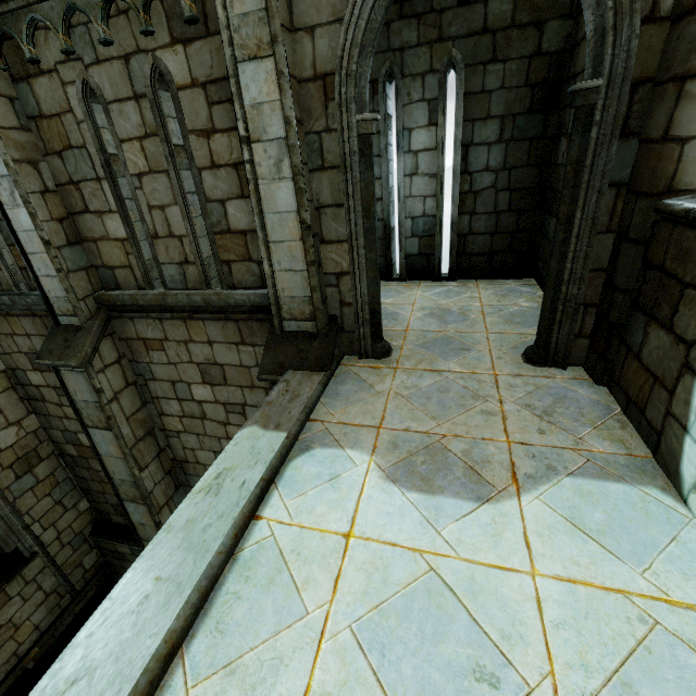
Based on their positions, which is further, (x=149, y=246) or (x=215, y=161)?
(x=149, y=246)

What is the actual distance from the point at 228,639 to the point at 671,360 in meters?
3.24

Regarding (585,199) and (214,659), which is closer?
(214,659)

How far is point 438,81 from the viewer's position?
5504 mm

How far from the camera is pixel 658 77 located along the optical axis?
2555mm

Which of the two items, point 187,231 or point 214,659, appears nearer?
point 214,659

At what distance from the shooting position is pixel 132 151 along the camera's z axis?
4.16 metres

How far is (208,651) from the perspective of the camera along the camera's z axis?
1743 mm

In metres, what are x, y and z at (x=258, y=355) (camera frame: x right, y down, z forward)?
(-1.29, 0.10, 5.02)

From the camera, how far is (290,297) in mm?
4043

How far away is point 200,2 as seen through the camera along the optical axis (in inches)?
130

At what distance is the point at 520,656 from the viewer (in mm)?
1618

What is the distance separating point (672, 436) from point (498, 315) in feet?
9.66

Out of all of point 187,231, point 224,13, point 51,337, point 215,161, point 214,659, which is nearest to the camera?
point 214,659

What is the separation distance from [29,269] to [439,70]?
6749 millimetres

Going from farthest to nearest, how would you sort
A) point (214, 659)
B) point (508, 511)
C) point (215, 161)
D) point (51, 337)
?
point (51, 337) > point (215, 161) > point (508, 511) > point (214, 659)

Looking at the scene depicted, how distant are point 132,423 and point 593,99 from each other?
23.7ft

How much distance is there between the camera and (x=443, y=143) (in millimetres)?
5883

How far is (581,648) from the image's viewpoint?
1.62 metres

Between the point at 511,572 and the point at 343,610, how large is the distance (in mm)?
957

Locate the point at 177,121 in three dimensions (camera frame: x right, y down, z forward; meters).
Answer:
(-1.91, -2.54, 3.90)

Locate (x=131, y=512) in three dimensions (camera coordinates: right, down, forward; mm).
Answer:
(-4111, 3122, 6594)

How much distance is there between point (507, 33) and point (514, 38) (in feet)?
0.45
